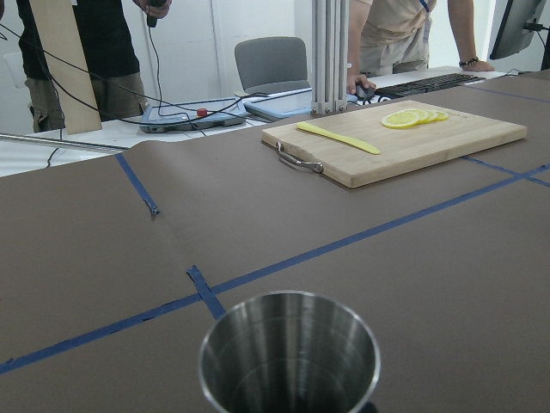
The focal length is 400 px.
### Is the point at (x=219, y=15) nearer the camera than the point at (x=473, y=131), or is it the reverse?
point at (x=473, y=131)

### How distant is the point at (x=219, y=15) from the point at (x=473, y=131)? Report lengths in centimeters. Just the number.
226

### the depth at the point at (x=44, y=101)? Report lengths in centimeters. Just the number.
137

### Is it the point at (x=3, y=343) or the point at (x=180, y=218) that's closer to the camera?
point at (x=3, y=343)

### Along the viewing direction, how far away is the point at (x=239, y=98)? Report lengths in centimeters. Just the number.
127

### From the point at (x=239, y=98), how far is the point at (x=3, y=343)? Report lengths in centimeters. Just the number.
109

